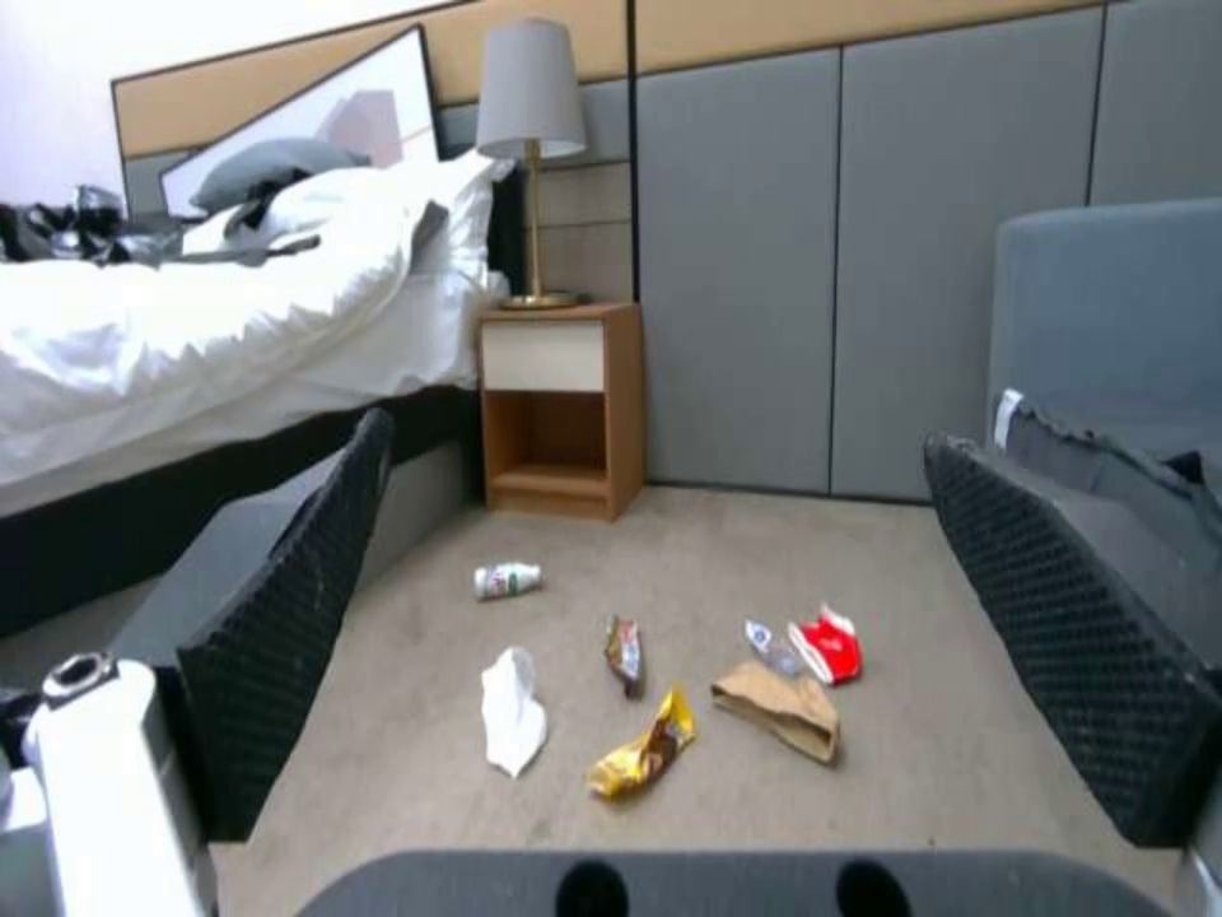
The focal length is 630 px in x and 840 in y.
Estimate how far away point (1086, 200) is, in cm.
144.7
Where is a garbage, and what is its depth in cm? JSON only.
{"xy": [638, 762], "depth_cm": 81.9}
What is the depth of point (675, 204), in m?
1.73
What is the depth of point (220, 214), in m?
1.48
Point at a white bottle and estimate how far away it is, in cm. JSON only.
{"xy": [498, 581], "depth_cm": 127.2}
